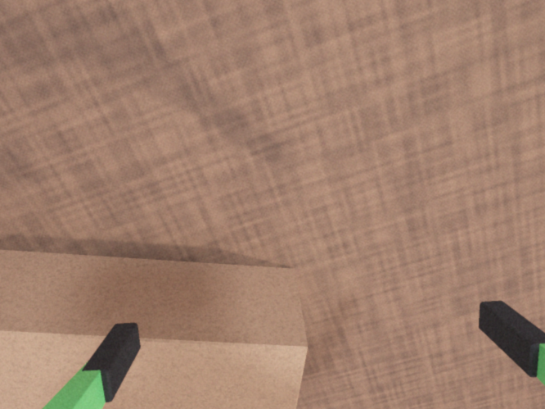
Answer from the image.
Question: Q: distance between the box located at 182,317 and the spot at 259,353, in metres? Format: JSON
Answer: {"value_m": 0.036}

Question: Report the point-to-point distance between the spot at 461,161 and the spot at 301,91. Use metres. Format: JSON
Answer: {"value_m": 0.084}

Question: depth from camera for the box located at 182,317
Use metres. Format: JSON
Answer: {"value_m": 0.164}

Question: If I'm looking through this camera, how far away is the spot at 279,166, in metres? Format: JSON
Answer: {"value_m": 0.181}

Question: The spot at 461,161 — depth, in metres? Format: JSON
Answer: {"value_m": 0.184}

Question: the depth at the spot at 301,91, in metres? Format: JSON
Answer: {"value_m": 0.167}

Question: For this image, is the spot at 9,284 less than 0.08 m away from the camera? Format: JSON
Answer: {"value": false}

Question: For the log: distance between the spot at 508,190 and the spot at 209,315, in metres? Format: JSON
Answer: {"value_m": 0.156}

